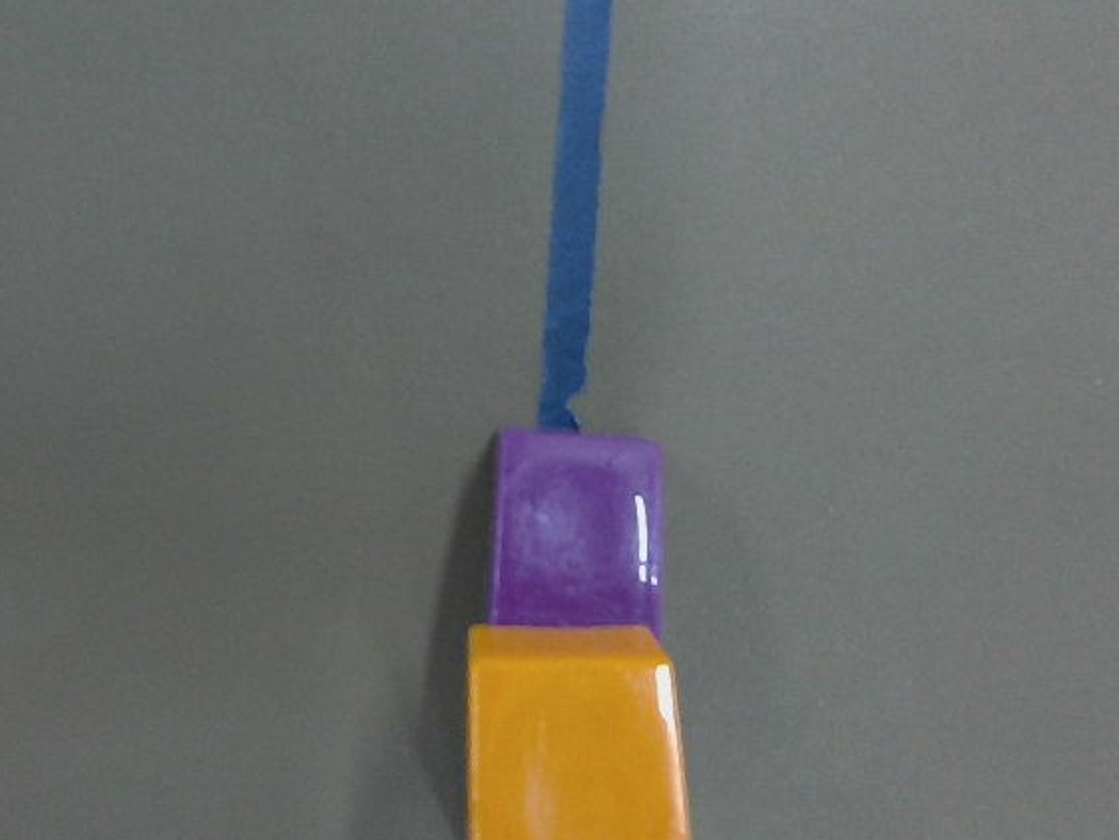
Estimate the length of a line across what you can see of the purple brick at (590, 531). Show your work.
Physical size ≈ 3.4 cm
Endpoints: (492, 527), (661, 535)
Size in the image = √((661 − 492)² + (535 − 527)²) = 169 px
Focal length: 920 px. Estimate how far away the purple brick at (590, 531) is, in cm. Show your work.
Depth = focal length × physical size / size in the image = 920 × 3.4 / 169 = 18.5 cm
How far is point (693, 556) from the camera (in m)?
0.196
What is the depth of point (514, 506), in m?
0.181
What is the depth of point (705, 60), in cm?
19.3
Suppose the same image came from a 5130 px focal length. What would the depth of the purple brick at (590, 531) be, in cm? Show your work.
Depth = focal length × physical size / size in the image = 5130 × 3.4 / 169 = 103.2 cm
